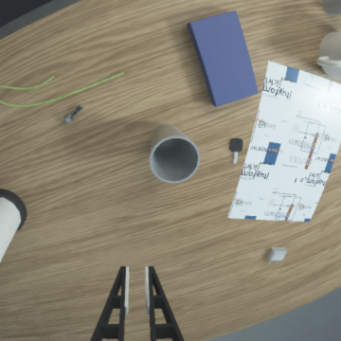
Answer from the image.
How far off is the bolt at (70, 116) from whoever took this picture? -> Maybe 39.6 centimeters.
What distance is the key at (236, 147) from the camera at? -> The camera is 46.5 centimeters from the key at (236, 147).
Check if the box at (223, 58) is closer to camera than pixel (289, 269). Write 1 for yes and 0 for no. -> 1
